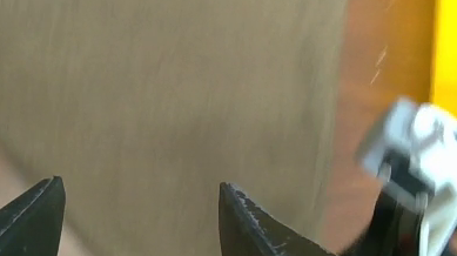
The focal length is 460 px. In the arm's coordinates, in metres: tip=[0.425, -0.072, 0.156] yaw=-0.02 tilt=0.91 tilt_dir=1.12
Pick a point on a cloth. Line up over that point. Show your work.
Cloth: pixel (134, 6)
Where the gripper would land: (35, 146)
Error right in the image ≈ 0.063 m
Error up in the image ≈ 0.088 m
Image right, in the arm's axes = (cos(yaw), sin(yaw)) = (cos(-0.02), sin(-0.02)) = (1.000, -0.020)
Image up, in the arm's axes = (-sin(yaw), cos(yaw)) = (0.020, 1.000)
Move = error right · image right + error up · image up = 0.063 · (1.000, -0.020) + 0.088 · (0.020, 1.000) = (0.065, 0.087) m
Goal = tip + move = (0.425, -0.072) + (0.065, 0.087) = (0.490, 0.015) m
Distance to move = √(0.065² + 0.087²) = 0.109 m
Lined up already (within 0.02 m)? 0.109 ≥ 0.02, so no
